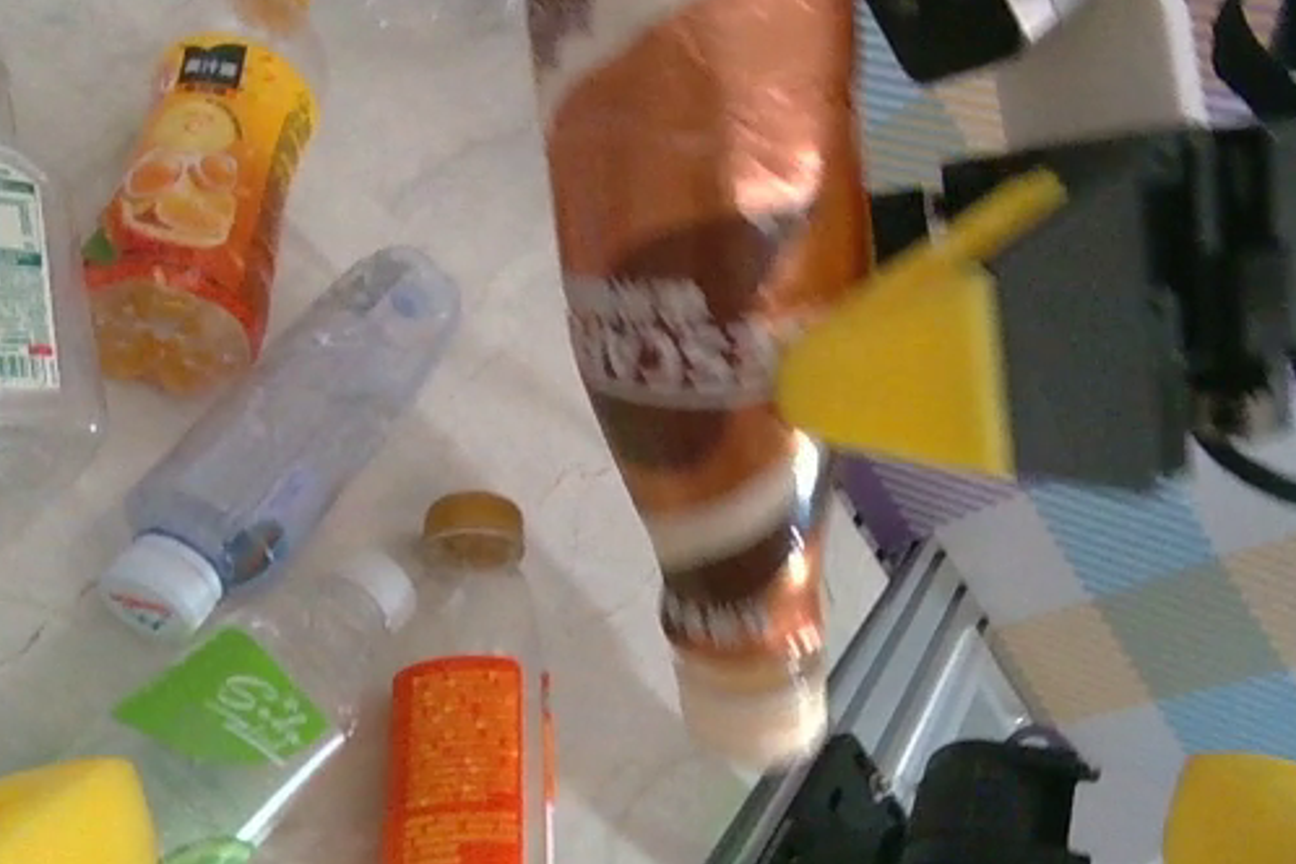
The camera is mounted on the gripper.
Am I right that the white cap at (162,584) is wider than 43 mm? Answer yes or no.
no
I want to know how far the brown cap at (474,526) is from the camera. I need it in mm.
about 396 mm
